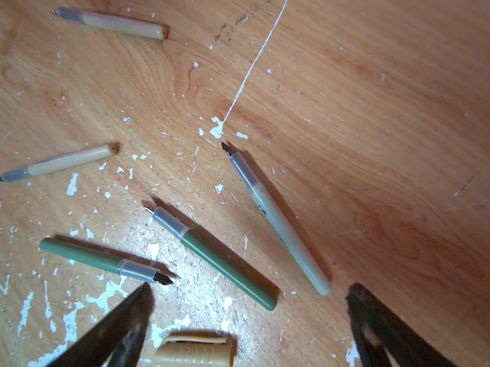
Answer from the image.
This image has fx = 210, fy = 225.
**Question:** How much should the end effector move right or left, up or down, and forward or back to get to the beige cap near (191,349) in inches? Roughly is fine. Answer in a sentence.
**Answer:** The displacement from the fingertips to the beige cap near (191,349) in the end-effector frame is 2 inches left, 3 inches down and 1 inch forward.

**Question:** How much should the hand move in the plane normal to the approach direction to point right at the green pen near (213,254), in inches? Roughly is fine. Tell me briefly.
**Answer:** Shift 1 inch left and 1 inch down.

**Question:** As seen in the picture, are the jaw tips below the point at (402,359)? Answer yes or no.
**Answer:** No.

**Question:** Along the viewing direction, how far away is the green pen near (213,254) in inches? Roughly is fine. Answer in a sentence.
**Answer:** The estimated depth of the green pen near (213,254) from the camera is 6 inches.

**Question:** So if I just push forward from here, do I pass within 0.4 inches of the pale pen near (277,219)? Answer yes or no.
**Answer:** No.

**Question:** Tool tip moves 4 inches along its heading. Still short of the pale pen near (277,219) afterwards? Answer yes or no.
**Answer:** No.

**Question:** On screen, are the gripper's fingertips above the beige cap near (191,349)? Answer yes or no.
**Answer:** Yes.

